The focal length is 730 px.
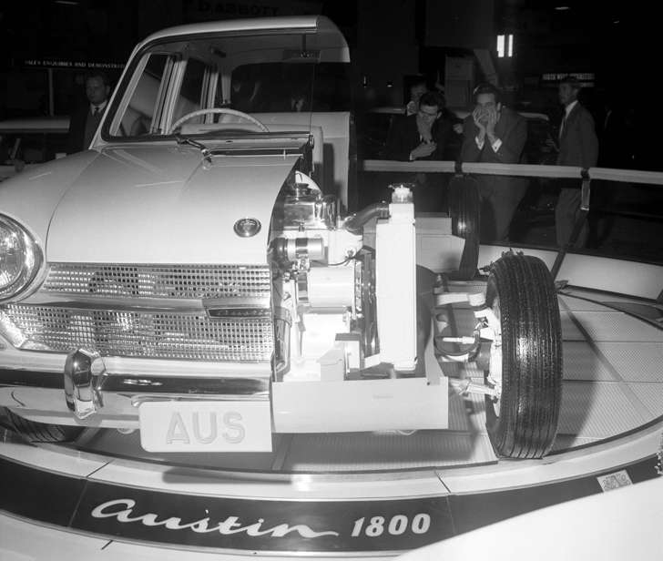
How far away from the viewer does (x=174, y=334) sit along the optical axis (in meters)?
2.68

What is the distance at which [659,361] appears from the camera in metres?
4.49

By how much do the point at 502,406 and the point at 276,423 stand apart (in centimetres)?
85

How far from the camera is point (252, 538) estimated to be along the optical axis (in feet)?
8.59

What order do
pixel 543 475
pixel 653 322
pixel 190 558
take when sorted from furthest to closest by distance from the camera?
pixel 653 322
pixel 543 475
pixel 190 558

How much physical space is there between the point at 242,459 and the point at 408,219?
133cm

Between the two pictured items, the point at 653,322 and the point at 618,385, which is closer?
the point at 618,385

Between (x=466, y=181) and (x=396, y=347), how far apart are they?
344 cm

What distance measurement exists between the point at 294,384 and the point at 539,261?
1150 mm

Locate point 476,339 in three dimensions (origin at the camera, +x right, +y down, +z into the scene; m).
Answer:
(0.63, 0.25, 3.12)

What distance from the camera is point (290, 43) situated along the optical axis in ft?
14.6

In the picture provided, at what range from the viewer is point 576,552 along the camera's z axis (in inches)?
53.6

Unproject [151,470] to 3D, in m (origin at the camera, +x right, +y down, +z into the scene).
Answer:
(-0.76, 0.81, 3.08)

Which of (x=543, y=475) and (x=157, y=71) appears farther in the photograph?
(x=157, y=71)

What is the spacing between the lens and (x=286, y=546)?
257cm

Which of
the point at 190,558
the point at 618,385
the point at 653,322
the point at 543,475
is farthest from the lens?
the point at 653,322

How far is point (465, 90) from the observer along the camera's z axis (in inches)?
569

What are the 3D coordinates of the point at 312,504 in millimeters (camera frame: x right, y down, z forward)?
(-72, 861, 2793)

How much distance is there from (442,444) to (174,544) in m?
1.29

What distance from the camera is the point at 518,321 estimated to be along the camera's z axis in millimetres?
2707

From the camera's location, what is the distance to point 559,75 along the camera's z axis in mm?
24672

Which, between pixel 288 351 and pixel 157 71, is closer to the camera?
pixel 288 351

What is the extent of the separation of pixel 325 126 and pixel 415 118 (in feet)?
9.12
